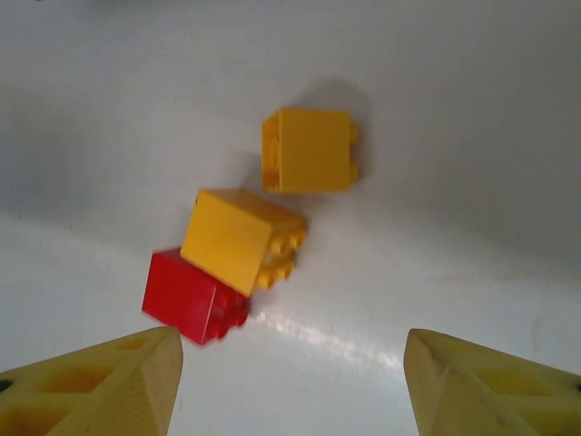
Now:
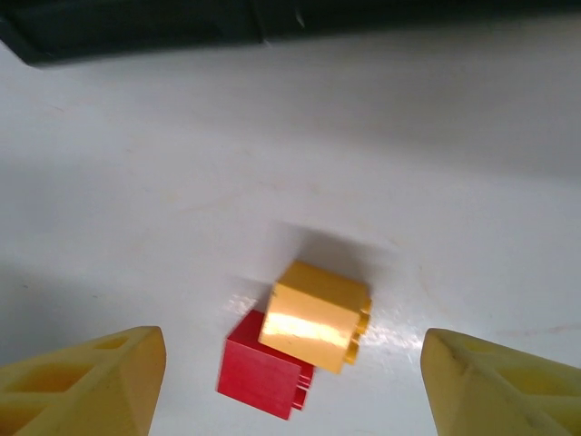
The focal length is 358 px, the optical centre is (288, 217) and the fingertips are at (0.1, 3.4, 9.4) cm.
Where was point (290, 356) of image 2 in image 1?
[208, 274]
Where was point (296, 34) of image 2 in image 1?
out of view
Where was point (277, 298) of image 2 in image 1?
[198, 205]
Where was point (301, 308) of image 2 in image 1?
[221, 217]
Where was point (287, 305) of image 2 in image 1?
[207, 214]
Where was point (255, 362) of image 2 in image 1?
[176, 278]
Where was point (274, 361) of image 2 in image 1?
[193, 278]
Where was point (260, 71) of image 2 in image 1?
out of view
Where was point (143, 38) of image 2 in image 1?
out of view
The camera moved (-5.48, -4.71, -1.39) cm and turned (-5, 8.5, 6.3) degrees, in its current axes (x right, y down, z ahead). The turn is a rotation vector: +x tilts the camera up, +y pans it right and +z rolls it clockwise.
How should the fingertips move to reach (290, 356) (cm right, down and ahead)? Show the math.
Match in image 1: (208, 274)
Lens distortion: small
Corrected for the turn = (208, 274) rotated by (5, -8.5, -6.3) degrees = (157, 256)
Shift in x = 157 - 290 = -133 px
Pixels from centre = 157 - 288 = -131 px
Depth = (focal length * move right - pixels from centre * move ahead) / shift = (358 * (-5.48) - (-131) * (-1.39)) / (-133) = (-1961.84 - 182.09) / (-133) = -2143.93 / (-133) = 16.1 cm
Right of the camera = (x - centre x) * depth / focal length = (290 - 288) * 16.1 / 358 = 0.1 cm
Down from the camera = (y - centre y) * depth / focal length = (356 - 217) * 16.1 / 358 = 6.3 cm
Offset = (right, down, depth) - fingertips = (0.1, 6.3, 16.1) - (0.1, 3.4, 9.4) = (0.0, 2.9, 6.7) cm
Is that point where the fingertips would close? no
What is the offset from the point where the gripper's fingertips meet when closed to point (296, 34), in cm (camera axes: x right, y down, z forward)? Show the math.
Match in image 1: out of view, so can't triangulate
Estimated depth ~ 12.9 cm
Right of the camera = (x - centre x) * depth / focal length = (296 - 288) * 12.9 / 358 = 0.3 cm
Down from the camera = (y - centre y) * depth / focal length = (34 - 217) * 12.9 / 358 = -6.6 cm
Offset = (right, down, depth) - fingertips = (0.3, -6.6, 12.9) - (0.1, 3.4, 9.4) = (0.2, -10.0, 3.5) cm
Is that point where the fingertips would close? no
